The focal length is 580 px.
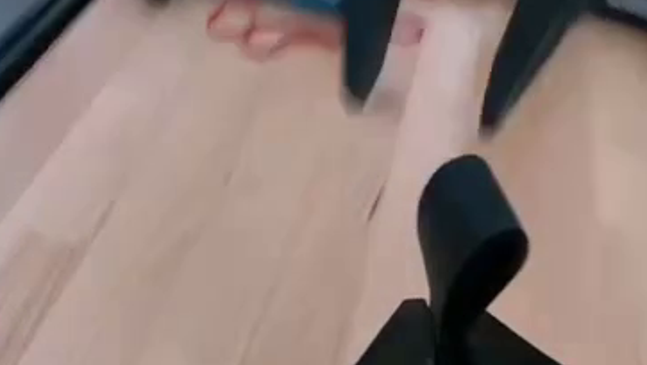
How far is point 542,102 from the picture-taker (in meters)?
0.438

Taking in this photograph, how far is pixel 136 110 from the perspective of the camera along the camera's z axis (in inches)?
14.77

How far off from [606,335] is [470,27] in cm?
28.1

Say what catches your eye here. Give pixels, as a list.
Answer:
- black rubber band [465, 246]

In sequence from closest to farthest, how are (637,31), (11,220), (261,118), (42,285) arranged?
(42,285)
(11,220)
(261,118)
(637,31)

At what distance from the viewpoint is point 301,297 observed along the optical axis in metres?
0.303

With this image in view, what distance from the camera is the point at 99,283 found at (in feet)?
0.966

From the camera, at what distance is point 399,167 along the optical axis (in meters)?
0.374

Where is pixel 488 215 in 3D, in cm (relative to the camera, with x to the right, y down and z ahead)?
(2.6, 0.5, 8.9)

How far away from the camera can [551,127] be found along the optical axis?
0.421 metres

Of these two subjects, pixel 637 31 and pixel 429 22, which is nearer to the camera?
pixel 429 22

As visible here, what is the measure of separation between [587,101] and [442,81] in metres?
0.120

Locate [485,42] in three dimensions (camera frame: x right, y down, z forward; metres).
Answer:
(0.134, -0.115, 0.478)

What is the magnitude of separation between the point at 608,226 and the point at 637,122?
123 millimetres

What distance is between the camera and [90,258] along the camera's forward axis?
30.4 cm

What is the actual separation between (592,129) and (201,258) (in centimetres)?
30.3

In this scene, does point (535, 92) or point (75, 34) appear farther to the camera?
point (535, 92)

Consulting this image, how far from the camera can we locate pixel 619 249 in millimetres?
354
